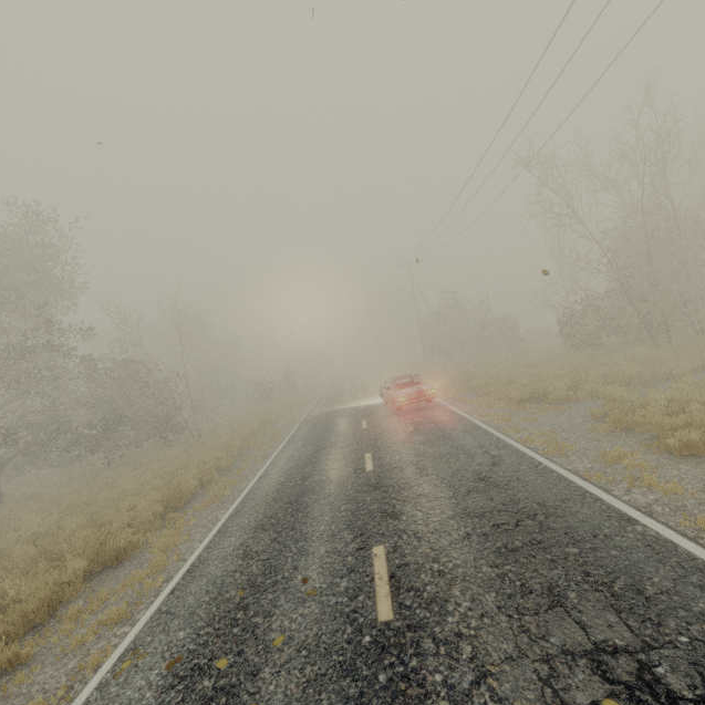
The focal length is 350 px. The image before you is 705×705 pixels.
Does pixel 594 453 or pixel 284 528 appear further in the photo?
pixel 594 453

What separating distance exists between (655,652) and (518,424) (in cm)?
809

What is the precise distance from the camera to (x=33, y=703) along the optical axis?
13.5 ft

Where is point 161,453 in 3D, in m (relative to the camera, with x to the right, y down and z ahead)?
(-10.98, 5.82, 20.28)

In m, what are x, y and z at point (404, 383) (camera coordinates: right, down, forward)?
(2.59, 1.58, 17.65)

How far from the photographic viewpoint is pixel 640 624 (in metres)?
3.25

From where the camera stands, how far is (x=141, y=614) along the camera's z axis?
220 inches

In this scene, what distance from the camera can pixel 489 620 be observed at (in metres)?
3.63

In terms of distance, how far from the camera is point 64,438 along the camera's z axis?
17.3 metres

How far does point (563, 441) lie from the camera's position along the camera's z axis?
28.1 ft

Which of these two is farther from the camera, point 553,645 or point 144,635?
point 144,635

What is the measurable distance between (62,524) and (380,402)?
13.7 meters

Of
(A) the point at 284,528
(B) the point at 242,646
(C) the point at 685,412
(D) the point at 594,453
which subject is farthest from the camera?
(C) the point at 685,412

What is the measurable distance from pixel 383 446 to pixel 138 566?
21.6 ft

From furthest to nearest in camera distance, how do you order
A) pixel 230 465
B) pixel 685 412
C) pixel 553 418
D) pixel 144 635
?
pixel 230 465 → pixel 553 418 → pixel 685 412 → pixel 144 635

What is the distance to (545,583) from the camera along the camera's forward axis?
13.0 ft

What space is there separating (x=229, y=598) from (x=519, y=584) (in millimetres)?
3961

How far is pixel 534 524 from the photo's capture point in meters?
5.15

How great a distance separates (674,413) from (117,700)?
1194 centimetres

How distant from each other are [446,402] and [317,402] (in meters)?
13.7

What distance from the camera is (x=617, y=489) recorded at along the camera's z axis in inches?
231

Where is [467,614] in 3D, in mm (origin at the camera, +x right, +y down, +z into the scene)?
(1226, 2801, 3763)

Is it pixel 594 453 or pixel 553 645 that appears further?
pixel 594 453
